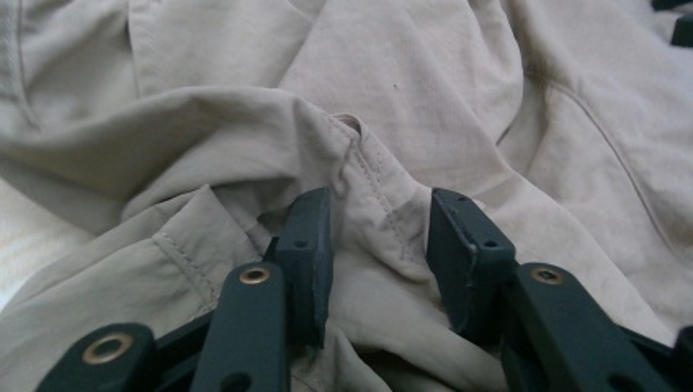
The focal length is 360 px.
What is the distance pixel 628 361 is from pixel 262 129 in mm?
91

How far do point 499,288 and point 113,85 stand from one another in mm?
151

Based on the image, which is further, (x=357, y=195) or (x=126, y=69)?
(x=126, y=69)

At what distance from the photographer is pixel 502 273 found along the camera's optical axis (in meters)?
0.072

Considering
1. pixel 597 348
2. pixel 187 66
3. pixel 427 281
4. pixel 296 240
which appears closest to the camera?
pixel 597 348

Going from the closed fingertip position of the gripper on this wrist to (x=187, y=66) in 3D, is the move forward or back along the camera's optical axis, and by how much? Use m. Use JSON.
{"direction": "forward", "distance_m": 0.027}

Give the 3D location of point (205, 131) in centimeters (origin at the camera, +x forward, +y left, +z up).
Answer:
(10.3, 4.1, 1.9)

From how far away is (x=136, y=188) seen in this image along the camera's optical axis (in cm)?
10.7

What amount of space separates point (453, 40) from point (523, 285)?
0.160m

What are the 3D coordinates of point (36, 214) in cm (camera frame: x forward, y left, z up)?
(10.2, 9.0, -0.5)

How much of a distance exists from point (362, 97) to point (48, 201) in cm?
11.0

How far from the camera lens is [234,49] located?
0.150m

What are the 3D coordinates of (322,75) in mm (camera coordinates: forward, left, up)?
(144, 10, 49)

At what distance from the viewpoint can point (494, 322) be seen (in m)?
0.077

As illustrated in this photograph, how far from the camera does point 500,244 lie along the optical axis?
0.073 m

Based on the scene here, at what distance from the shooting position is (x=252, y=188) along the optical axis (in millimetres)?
99

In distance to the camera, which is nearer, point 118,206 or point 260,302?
point 260,302

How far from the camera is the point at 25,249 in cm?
9.6

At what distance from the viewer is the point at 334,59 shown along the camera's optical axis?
14.9 cm

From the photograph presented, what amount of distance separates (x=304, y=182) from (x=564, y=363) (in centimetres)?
7.5

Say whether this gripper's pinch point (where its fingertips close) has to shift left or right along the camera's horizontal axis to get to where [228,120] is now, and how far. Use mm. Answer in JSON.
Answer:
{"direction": "left", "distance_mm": 44}

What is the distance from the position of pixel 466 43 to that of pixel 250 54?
114 millimetres

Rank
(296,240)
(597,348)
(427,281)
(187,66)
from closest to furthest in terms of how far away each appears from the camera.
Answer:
(597,348) → (296,240) → (427,281) → (187,66)

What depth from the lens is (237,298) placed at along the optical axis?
6.2cm

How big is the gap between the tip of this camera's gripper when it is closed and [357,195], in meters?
0.014

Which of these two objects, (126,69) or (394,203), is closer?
(394,203)

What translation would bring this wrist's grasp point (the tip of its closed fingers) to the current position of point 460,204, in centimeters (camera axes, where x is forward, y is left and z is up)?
(-2.1, -2.0, 0.5)
